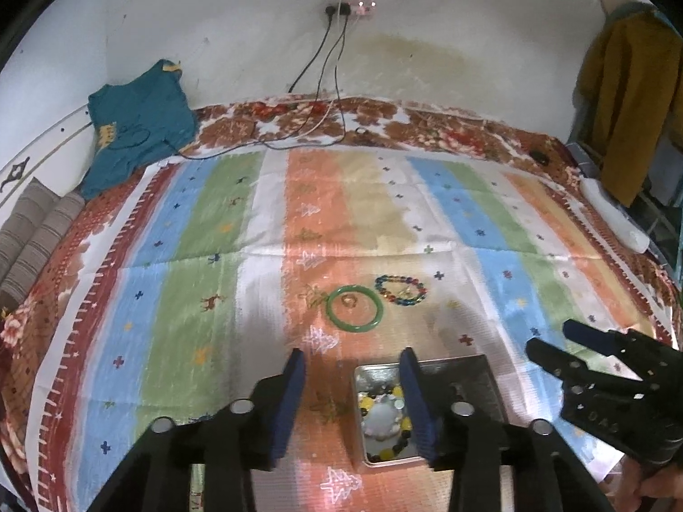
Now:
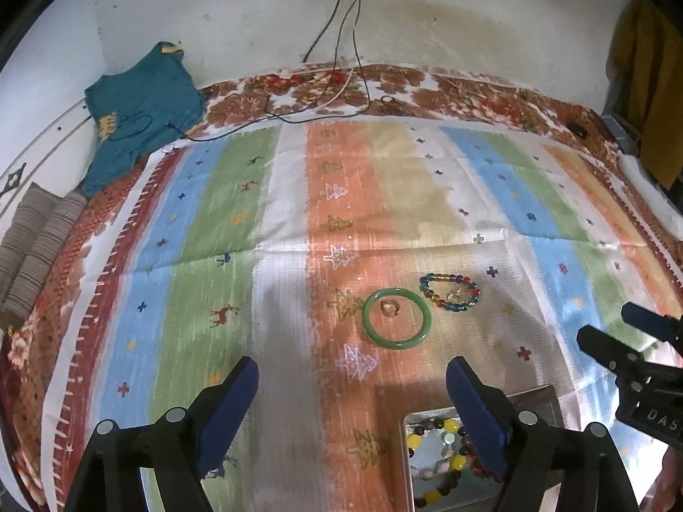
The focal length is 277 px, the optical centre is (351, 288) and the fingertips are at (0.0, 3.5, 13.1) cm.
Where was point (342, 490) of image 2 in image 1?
[306, 441]
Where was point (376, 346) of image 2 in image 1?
[337, 329]
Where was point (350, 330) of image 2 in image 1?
[316, 316]
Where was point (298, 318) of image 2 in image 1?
[274, 306]
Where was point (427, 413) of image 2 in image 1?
[378, 381]
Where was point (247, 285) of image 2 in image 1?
[233, 279]
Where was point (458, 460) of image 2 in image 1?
[406, 422]
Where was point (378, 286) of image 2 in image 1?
[340, 284]
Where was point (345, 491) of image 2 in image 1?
[309, 443]
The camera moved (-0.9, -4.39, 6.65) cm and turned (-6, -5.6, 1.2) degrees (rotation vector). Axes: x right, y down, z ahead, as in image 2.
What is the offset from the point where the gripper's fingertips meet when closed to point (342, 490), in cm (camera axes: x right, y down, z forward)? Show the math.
Match in image 1: (306, 441)
Lens distortion: too large to triangulate
Depth by eye ~ 18.7 cm
Right of the camera ~ -0.8 cm
Down from the camera ~ 16.9 cm
Offset = (right, down, depth) - fingertips = (-0.8, 16.9, 18.7) - (0.0, 3.5, 13.1) = (-0.8, 13.4, 5.6) cm
Between the fingers? no
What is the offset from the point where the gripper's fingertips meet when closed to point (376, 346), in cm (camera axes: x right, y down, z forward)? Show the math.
Match in image 1: (337, 329)
Lens distortion: small
With the camera's turn undone = (337, 329) rotated by (6, 5.6, -1.2) degrees = (365, 300)
Parallax in y = 300 - 346 = -46 px
Pixels from centre = 300 - 288 = 12 px
Depth = (focal length * move down - pixels from centre * move ahead) / parallax = (277 * (-4.39) - 12 * 6.65) / (-46) = (-1216.03 - 79.8) / (-46) = -1295.83 / (-46) = 28.2 cm
Right of the camera = (x - centre x) * depth / focal length = (376 - 351) * 28.2 / 277 = 2.5 cm
Down from the camera = (y - centre y) * depth / focal length = (346 - 288) * 28.2 / 277 = 5.9 cm
Offset = (right, down, depth) - fingertips = (2.5, 5.9, 28.2) - (0.0, 3.5, 13.1) = (2.5, 2.4, 15.1) cm
Between the fingers? no
